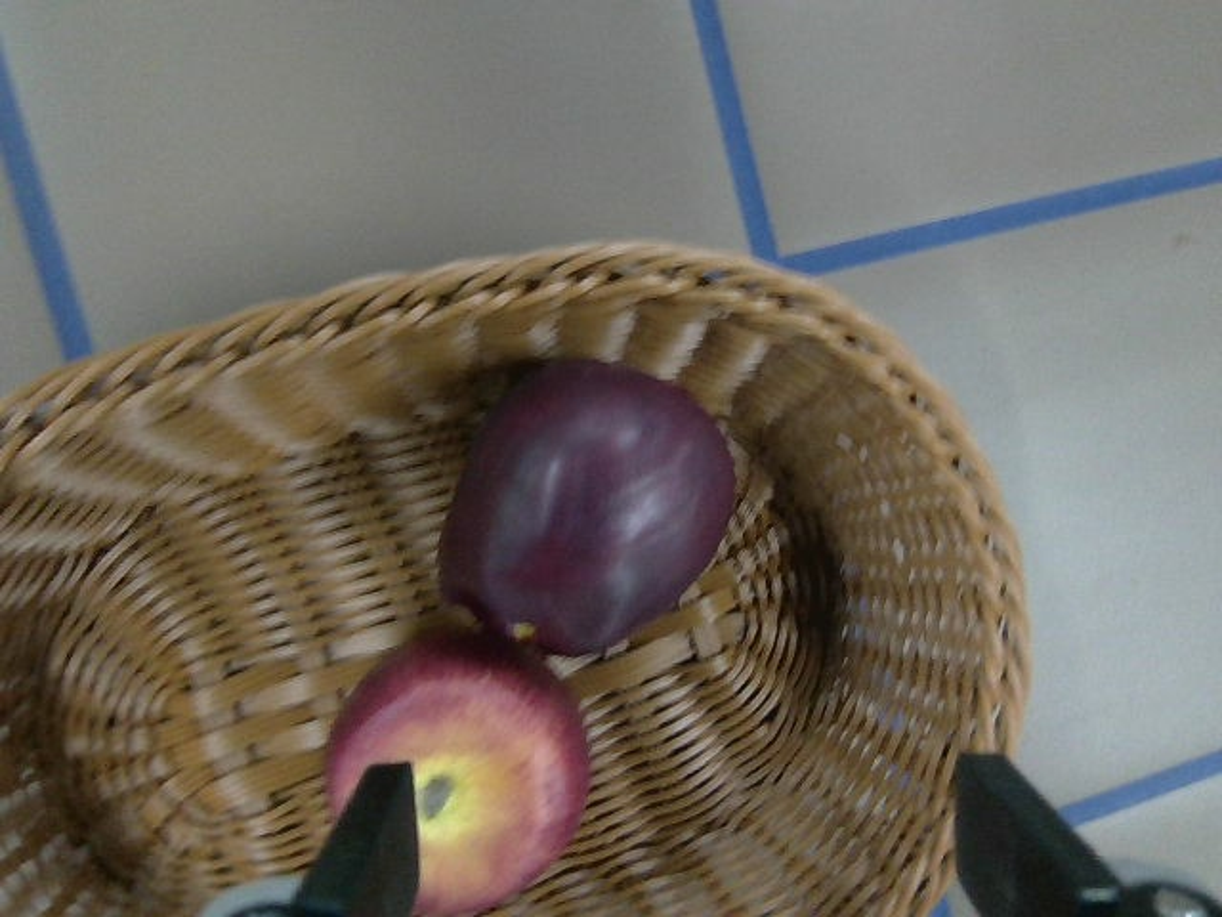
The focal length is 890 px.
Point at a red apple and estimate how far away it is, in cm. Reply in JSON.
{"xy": [464, 705], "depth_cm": 23.9}
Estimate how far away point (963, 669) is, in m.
0.27
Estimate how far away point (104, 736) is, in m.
0.29
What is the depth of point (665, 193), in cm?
31.9
